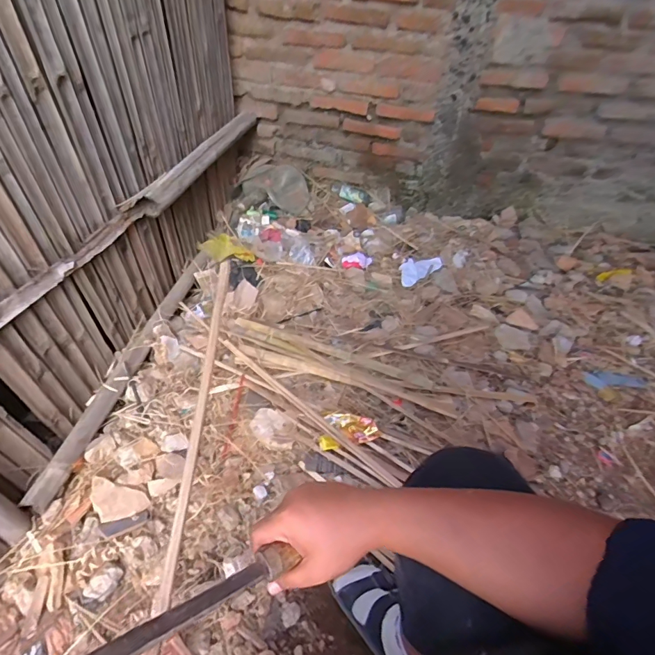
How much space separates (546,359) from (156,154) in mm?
1183

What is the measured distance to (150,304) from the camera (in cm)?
114.4

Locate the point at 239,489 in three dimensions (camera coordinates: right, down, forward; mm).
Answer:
(-187, 344, 887)

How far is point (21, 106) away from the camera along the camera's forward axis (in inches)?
27.20

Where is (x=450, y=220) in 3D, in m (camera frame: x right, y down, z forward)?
(0.476, -0.412, 1.611)

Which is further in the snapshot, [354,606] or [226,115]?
[226,115]

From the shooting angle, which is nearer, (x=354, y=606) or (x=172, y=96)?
(x=354, y=606)

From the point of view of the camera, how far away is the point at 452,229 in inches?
61.06

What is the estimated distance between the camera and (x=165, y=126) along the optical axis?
1.105m

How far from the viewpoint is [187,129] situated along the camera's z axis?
1208 millimetres

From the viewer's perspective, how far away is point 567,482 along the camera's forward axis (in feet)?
3.103

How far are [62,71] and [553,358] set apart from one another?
51.28 inches

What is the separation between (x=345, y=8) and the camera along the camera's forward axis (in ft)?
4.431

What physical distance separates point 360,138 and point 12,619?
161.4 centimetres

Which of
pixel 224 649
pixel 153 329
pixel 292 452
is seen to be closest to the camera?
pixel 224 649

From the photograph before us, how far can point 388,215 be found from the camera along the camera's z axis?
5.192 feet

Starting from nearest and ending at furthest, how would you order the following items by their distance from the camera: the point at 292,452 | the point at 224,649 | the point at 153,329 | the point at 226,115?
1. the point at 224,649
2. the point at 292,452
3. the point at 153,329
4. the point at 226,115

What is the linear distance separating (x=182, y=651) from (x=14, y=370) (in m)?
0.550

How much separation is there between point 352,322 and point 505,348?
43.9 centimetres

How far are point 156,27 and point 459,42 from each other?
0.935m

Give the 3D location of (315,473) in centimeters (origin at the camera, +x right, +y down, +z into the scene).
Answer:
(-2.7, 32.5, 92.8)

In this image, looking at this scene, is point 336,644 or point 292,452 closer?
point 336,644

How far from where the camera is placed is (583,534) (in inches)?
14.15
